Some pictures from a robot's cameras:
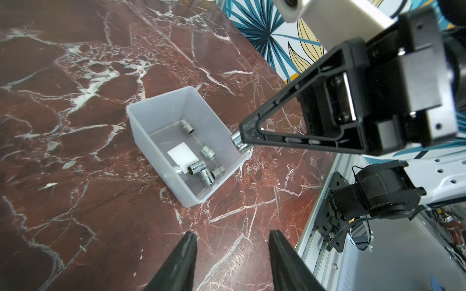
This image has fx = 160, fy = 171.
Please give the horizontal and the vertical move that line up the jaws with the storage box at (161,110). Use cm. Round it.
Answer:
11 cm to the left, 2 cm up.
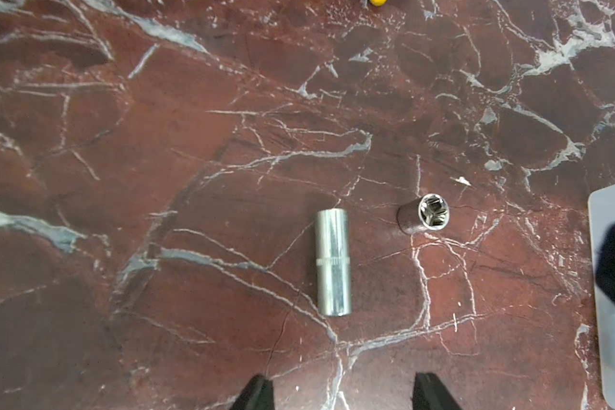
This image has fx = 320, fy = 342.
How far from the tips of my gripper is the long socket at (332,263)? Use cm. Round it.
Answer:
6 cm.
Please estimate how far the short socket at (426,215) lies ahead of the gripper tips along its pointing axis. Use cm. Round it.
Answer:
8 cm.
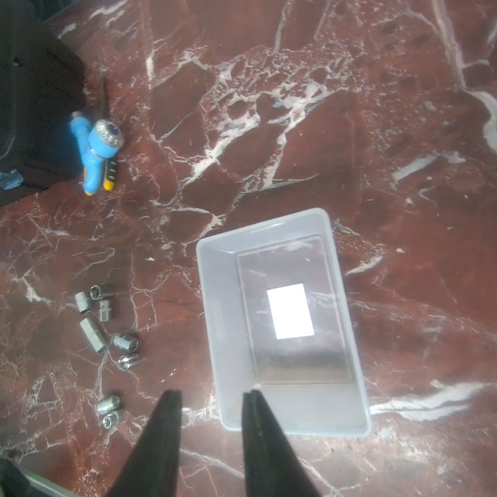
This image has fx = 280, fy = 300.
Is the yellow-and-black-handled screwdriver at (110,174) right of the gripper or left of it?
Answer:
Left.
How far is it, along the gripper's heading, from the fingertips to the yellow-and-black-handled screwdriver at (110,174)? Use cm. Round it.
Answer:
32 cm.
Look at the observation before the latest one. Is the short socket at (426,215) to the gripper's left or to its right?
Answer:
Right.
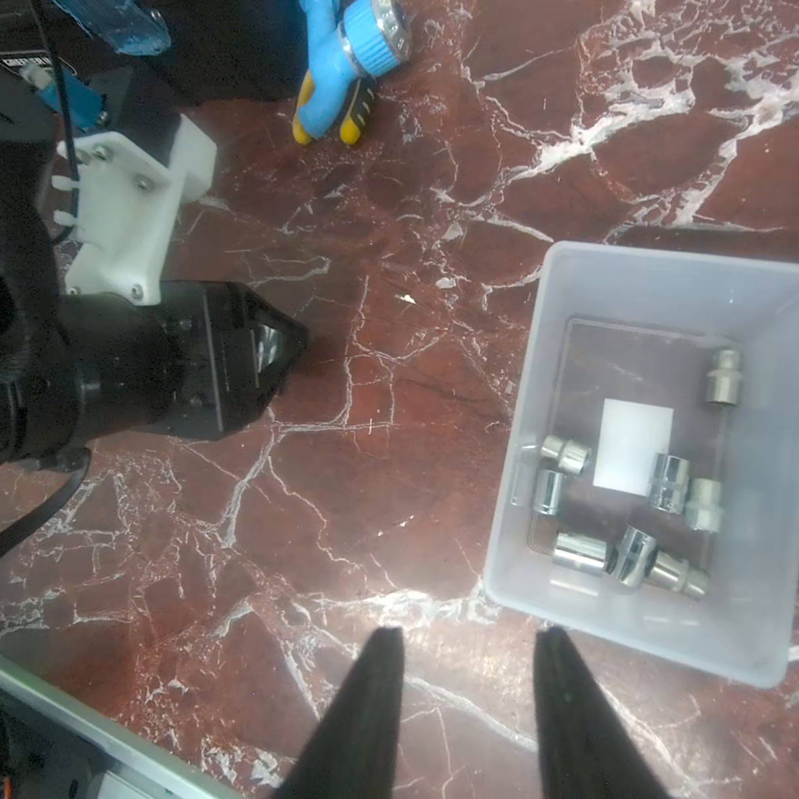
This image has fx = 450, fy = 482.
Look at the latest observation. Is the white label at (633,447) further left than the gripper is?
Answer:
No.
